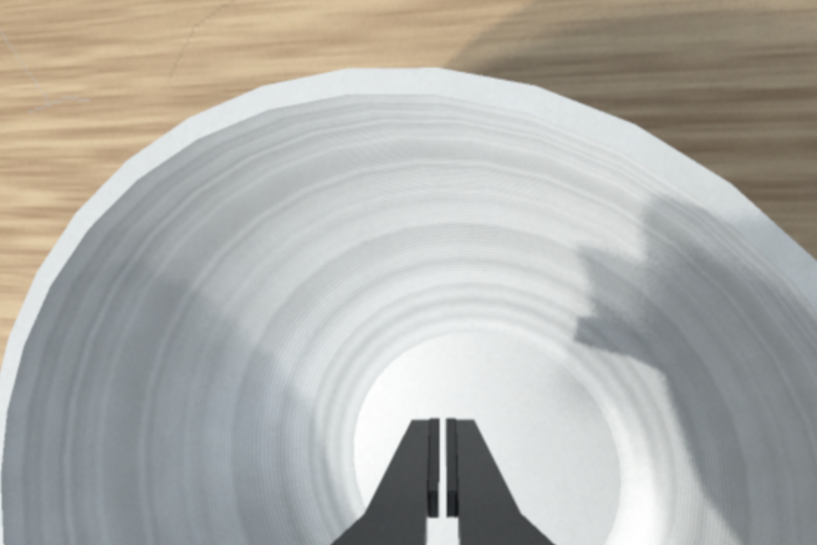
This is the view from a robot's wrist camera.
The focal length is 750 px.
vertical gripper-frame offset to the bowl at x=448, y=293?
8mm up
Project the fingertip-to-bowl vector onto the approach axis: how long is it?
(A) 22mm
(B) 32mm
B
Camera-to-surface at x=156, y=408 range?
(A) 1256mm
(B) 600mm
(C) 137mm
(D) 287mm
C
